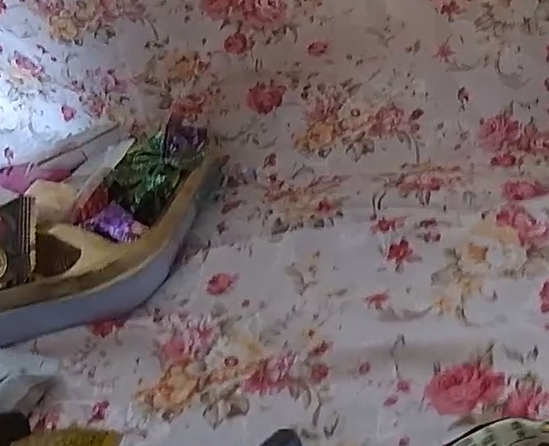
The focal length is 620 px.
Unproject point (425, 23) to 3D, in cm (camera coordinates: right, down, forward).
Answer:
(9.0, -12.8, 37.1)

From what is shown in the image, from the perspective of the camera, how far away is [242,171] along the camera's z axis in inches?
16.93

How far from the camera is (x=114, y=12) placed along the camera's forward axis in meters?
0.393

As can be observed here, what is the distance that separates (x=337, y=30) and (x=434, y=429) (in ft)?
0.897

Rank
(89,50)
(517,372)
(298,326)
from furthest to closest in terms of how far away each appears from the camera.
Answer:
(89,50) → (298,326) → (517,372)

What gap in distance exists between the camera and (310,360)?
0.234 metres

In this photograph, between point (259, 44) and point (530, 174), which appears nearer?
point (530, 174)

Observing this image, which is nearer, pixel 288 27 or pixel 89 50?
pixel 288 27

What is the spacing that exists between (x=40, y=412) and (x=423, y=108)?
0.297 meters

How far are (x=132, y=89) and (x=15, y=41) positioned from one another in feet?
0.337

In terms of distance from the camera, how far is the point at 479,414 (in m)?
0.186

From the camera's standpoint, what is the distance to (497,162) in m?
0.363

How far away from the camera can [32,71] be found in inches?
17.79

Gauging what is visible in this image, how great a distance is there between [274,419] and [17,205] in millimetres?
196

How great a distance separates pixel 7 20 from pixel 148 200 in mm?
200

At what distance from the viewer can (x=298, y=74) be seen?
412mm

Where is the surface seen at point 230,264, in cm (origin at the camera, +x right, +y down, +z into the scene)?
(-2.2, 2.0, 31.1)

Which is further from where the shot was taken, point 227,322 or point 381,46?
point 381,46

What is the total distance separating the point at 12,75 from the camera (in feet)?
1.507

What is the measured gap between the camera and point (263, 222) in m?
0.354

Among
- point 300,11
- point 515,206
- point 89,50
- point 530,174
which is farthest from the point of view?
point 89,50

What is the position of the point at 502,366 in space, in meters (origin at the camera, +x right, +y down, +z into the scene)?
(0.079, 0.050, 0.201)

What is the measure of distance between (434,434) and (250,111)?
302mm
